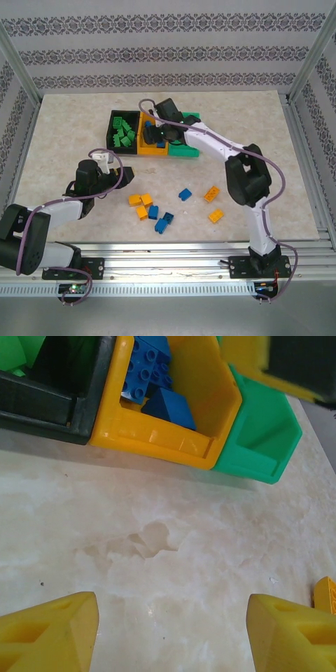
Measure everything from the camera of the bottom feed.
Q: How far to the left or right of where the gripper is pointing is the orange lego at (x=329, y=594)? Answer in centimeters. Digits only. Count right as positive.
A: 18.3
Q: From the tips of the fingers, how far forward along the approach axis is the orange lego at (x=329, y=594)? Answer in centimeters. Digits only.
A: 17.3
